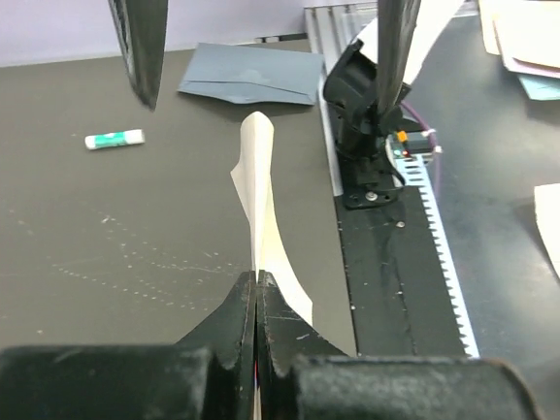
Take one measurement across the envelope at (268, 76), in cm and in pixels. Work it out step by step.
Real span ≈ 21.6 cm
Endpoints: (186, 71), (317, 80)
Span in the image = √((317 − 186)² + (80 − 71)²) = 131 px
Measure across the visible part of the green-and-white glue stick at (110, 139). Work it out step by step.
Real span ≈ 8.5 cm
Endpoints: (86, 143), (142, 136)
Span in the image = √((142 − 86)² + (143 − 136)²) = 56 px
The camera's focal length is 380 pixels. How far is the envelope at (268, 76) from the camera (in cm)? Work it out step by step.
Depth = focal length × real span ÷ span in the image = 380 × 21.6 ÷ 131 = 62.7 cm
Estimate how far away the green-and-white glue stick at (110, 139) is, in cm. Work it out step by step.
Depth = focal length × real span ÷ span in the image = 380 × 8.5 ÷ 56 = 57.7 cm
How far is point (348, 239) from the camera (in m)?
0.478
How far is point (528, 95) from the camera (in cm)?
55.1
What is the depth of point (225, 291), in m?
0.463
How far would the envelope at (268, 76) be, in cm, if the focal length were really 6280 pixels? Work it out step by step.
Depth = focal length × real span ÷ span in the image = 6280 × 21.6 ÷ 131 = 1035.5 cm
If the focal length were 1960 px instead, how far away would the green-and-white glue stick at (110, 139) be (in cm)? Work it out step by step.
Depth = focal length × real span ÷ span in the image = 1960 × 8.5 ÷ 56 = 297.5 cm
